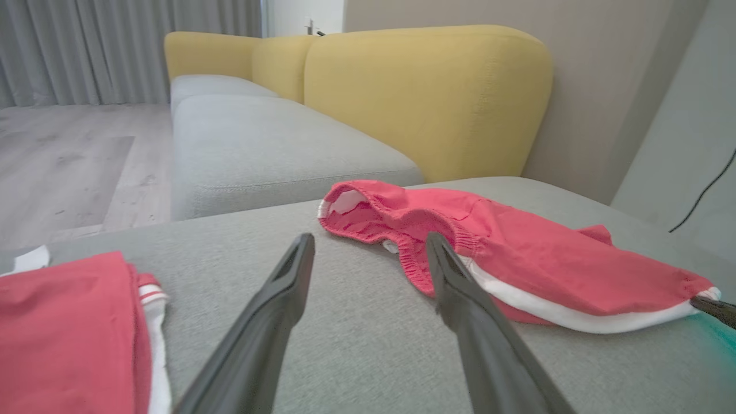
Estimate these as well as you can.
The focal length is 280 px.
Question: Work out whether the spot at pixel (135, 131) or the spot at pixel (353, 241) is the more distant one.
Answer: Farther: the spot at pixel (135, 131)

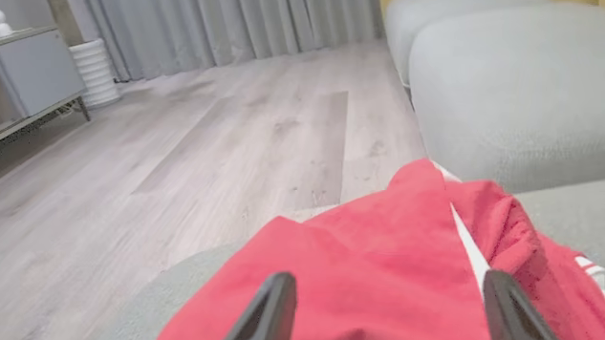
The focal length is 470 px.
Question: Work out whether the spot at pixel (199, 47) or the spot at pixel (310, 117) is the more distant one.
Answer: Farther: the spot at pixel (199, 47)

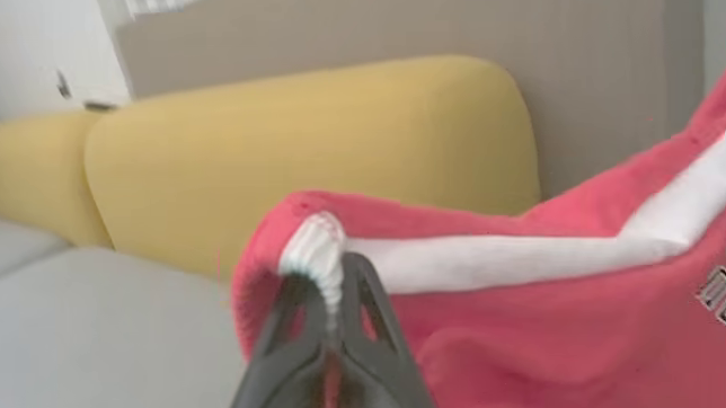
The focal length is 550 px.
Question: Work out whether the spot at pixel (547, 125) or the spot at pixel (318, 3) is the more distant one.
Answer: Farther: the spot at pixel (318, 3)

